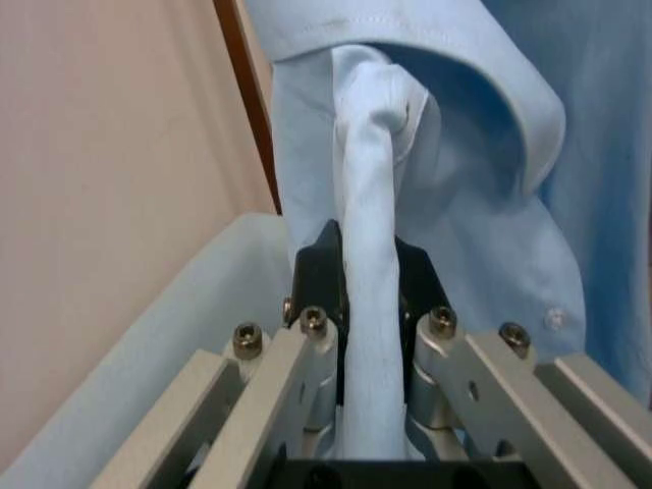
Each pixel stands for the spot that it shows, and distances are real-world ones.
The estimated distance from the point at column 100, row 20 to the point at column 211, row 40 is 27 cm.
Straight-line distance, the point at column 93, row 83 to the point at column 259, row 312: 39 cm.
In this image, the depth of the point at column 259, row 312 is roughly 65 cm.
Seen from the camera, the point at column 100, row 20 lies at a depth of 52 cm.
